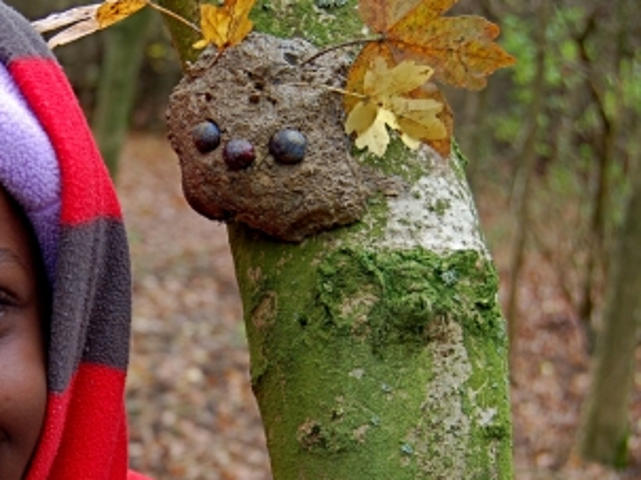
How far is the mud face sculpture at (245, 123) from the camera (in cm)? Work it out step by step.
Opposite edges: (181, 183), (376, 183)
True size ≈ 6.3 cm
Size in the image = 376 − 181 = 195 px
Focal length ≈ 1900 px
Distance from the camera = focal length × true size / size in the image = 1900 × 6.3 / 195 = 61.4 cm
